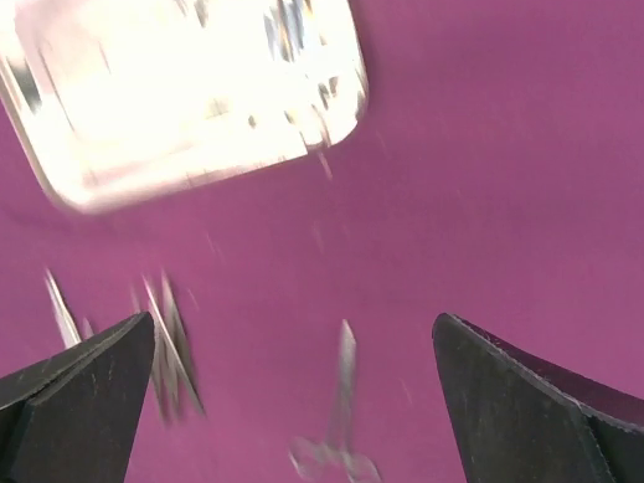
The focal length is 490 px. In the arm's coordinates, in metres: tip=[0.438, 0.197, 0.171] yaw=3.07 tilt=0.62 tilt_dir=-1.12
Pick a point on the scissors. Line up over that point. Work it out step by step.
Scissors: pixel (310, 457)
Going straight down, the gripper lands at: (384, 211)
Error right in the picture ≈ -0.048 m
Error up in the picture ≈ -0.204 m
Picture right, in the arm's axes = (cos(yaw), sin(yaw)) = (cos(3.07), sin(3.07)) = (-0.997, 0.072)
Picture up, in the arm's axes = (-sin(yaw), cos(yaw)) = (-0.072, -0.997)
Move = error right × picture right + error up × picture up = -0.048 × (-0.997, 0.072) + (-0.204) × (-0.072, -0.997) = (0.063, 0.200) m
Goal = tip + move = (0.438, 0.197) + (0.063, 0.200) = (0.501, 0.397) m
Length of the move = √(0.063² + 0.200²) = 0.210 m
Already lined up (within 0.02 m)? 0.210 ≥ 0.02, so no
